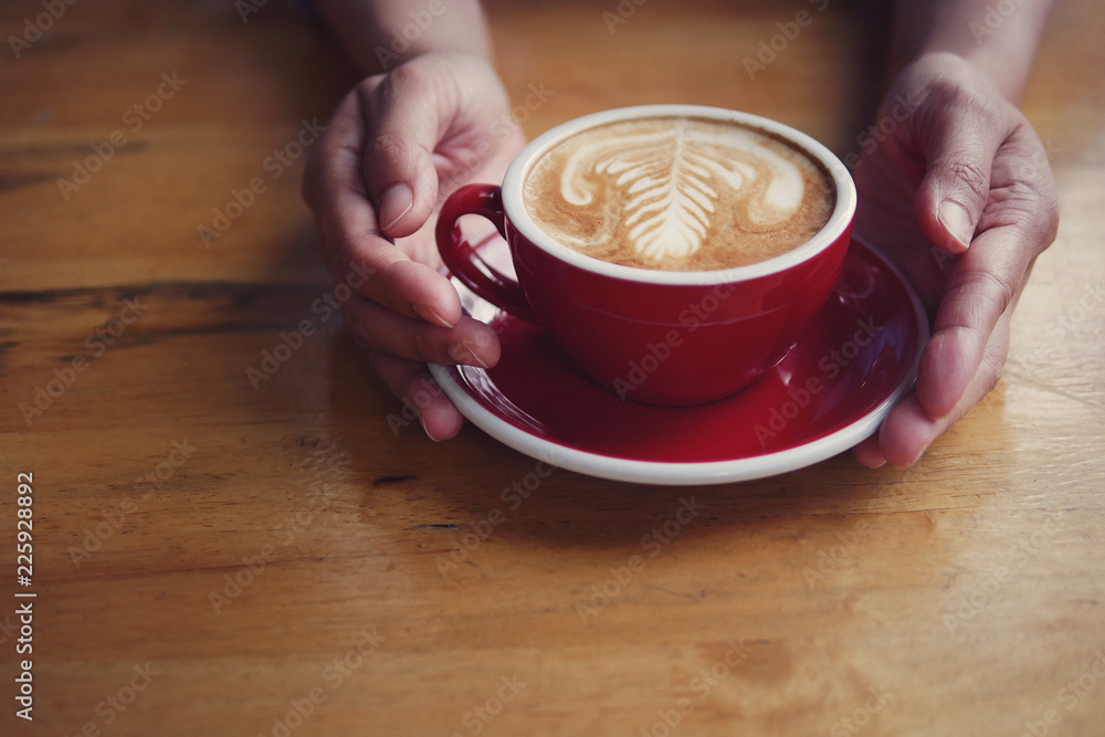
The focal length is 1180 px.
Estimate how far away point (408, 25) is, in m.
0.501
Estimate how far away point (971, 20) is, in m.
0.476
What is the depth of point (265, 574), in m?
0.332
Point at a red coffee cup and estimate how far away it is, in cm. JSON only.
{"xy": [652, 304], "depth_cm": 32.8}
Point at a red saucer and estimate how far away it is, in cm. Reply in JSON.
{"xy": [723, 430], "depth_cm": 35.4}
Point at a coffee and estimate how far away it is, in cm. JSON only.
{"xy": [679, 193], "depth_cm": 36.8}
